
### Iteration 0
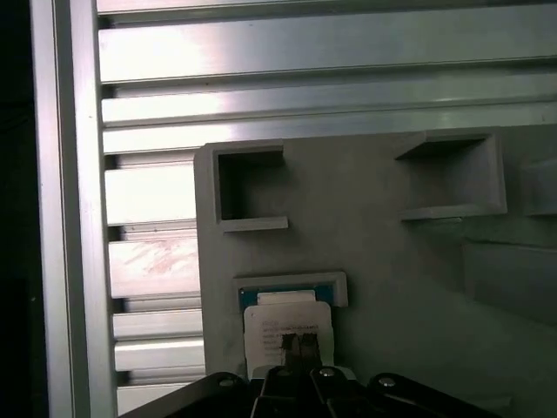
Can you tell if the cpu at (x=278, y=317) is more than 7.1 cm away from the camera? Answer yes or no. Yes
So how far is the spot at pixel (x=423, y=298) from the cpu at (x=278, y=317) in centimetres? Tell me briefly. Roughly 7.9 cm.
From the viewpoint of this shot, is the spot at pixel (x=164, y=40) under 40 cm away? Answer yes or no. Yes
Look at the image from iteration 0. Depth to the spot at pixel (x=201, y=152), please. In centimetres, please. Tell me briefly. 18.4 cm from the camera.

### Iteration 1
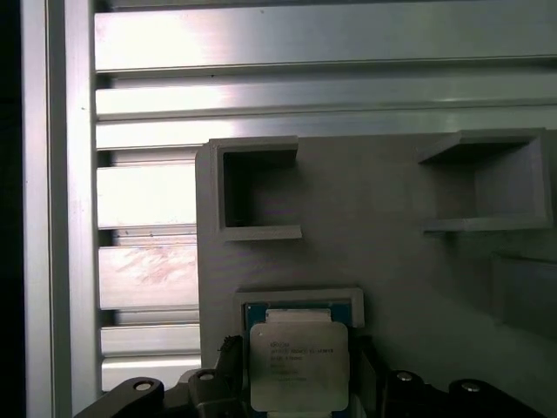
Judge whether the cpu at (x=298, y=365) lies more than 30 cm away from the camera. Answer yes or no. No
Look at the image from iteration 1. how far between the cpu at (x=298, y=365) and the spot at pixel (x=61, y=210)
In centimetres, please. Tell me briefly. The distance is about 13.8 cm.

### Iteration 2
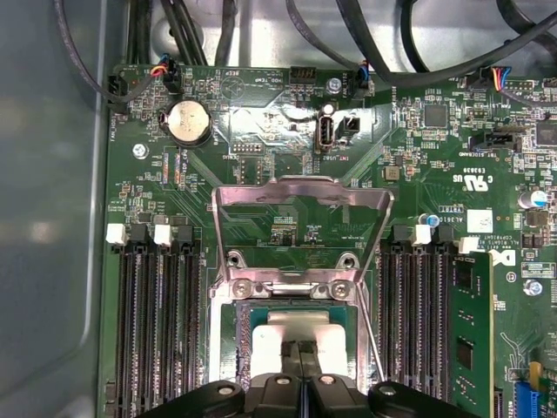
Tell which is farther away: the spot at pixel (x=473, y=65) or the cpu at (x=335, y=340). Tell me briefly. The spot at pixel (x=473, y=65) sits farther back.
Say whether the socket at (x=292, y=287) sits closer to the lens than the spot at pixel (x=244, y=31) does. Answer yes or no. Yes

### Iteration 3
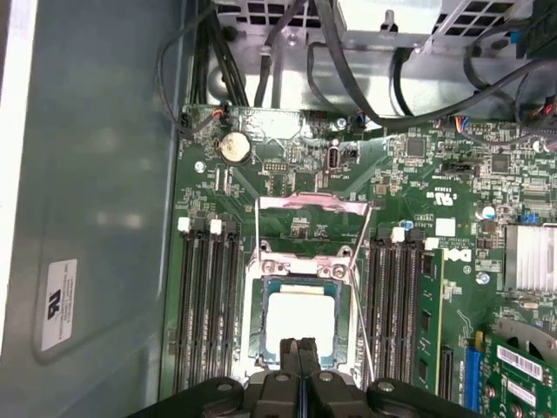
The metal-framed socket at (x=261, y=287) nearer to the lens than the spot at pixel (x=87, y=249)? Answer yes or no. No
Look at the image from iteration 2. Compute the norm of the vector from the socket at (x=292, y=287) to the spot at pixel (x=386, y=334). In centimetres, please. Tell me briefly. Roughly 5.1 cm.

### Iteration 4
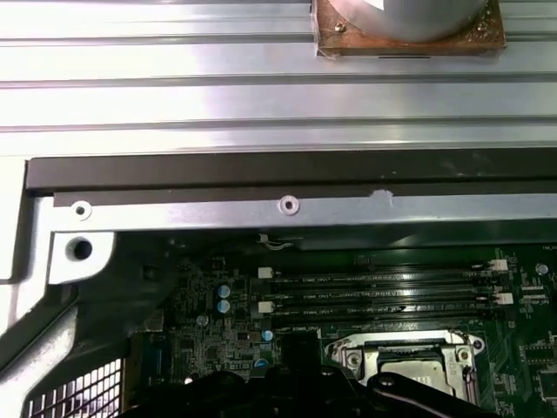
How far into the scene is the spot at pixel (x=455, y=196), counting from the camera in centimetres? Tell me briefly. Maybe 8.6 cm.
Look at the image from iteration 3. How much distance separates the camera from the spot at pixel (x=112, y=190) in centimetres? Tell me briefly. Somewhere near 15.9 cm.
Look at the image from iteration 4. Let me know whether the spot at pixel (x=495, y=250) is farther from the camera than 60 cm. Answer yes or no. No
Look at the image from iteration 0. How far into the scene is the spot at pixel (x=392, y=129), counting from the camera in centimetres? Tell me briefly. Roughly 19.3 cm.
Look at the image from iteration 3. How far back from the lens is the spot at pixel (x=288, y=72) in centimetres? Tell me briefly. Maybe 25.7 cm.
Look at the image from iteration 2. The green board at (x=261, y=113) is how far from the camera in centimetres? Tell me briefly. 17.2 cm.
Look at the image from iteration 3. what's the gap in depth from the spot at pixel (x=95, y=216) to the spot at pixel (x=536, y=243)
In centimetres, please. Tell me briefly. Looks like 7.7 cm.
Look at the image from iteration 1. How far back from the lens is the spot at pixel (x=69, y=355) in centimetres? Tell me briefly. 16.9 cm.
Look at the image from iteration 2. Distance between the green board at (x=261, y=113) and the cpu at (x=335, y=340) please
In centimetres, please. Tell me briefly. The distance is about 11.1 cm.
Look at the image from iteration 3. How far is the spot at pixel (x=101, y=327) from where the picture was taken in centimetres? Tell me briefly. It's 15.5 cm away.
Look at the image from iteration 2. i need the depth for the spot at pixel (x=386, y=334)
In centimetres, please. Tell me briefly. Roughly 16.6 cm.
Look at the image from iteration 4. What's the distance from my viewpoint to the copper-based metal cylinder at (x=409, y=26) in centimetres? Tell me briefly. Roughly 27.0 cm.
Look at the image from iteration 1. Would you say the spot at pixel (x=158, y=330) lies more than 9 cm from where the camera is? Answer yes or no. Yes
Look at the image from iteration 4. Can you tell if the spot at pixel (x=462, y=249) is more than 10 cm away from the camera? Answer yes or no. Yes
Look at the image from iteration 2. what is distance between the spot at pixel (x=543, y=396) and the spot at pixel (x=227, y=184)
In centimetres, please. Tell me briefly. Approximately 17.6 cm.
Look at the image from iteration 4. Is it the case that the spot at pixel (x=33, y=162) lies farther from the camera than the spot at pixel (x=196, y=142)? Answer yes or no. No
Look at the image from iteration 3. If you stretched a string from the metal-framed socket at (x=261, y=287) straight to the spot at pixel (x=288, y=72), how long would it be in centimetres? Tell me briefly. approx 15.8 cm
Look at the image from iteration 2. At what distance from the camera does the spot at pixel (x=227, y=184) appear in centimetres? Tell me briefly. Depth: 17.0 cm.
